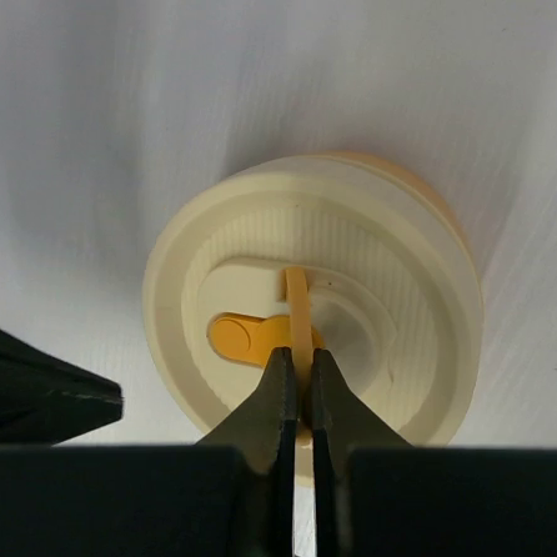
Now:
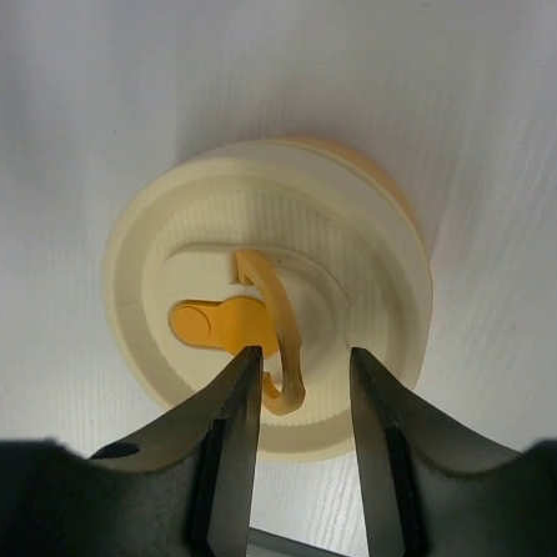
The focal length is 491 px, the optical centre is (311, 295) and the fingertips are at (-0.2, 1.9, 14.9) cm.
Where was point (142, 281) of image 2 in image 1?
[184, 290]
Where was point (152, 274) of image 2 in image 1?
[195, 283]
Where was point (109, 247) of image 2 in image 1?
[153, 253]
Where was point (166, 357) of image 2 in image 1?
[200, 368]
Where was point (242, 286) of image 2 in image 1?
[288, 304]
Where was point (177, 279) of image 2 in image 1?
[221, 291]
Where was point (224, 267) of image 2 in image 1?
[271, 284]
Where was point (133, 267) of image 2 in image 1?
[175, 275]
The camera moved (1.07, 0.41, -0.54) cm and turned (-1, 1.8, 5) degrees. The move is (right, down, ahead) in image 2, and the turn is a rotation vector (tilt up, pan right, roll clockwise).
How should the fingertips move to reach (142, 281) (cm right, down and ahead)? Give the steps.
In image 1: (184, 290)
Lens distortion: small
With the camera's turn undone = (184, 290) rotated by (1, -1.8, -5) degrees = (167, 293)
Disparity in x = 167 - 142 = 25 px
Pixels from centre = 167 - 311 = -144 px
Depth = (focal length * move right - pixels from centre * move ahead) / disparity = (491 * 1.07 - (-144) * (-0.54)) / 25 = (525.37 - 77.76) / 25 = 447.61 / 25 = 17.9 cm
Right of the camera = (x - centre x) * depth / focal length = (142 - 311) * 17.9 / 491 = -6.2 cm
Down from the camera = (y - centre y) * depth / focal length = (281 - 295) * 17.9 / 491 = -0.5 cm
From the fingertips = (right, down, depth) - fingertips = (-6.2, -0.5, 17.9) - (-0.2, 1.9, 14.9) = (-6.0, -2.4, 3.0) cm
Would the fingertips close on that exact spot? no
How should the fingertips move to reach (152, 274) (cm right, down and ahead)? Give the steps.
In image 1: (195, 283)
Lens distortion: small
With the camera's turn undone = (195, 283) rotated by (1, -1.8, -5) degrees = (178, 285)
Disparity in x = 178 - 152 = 26 px
Pixels from centre = 178 - 311 = -133 px
Depth = (focal length * move right - pixels from centre * move ahead) / disparity = (491 * 1.07 - (-133) * (-0.54)) / 26 = (525.37 - 71.82) / 26 = 453.55 / 26 = 17.4 cm
Right of the camera = (x - centre x) * depth / focal length = (152 - 311) * 17.4 / 491 = -5.6 cm
Down from the camera = (y - centre y) * depth / focal length = (274 - 295) * 17.4 / 491 = -0.7 cm
From the fingertips = (right, down, depth) - fingertips = (-5.6, -0.7, 17.4) - (-0.2, 1.9, 14.9) = (-5.4, -2.6, 2.5) cm
Would the fingertips close on that exact spot? no
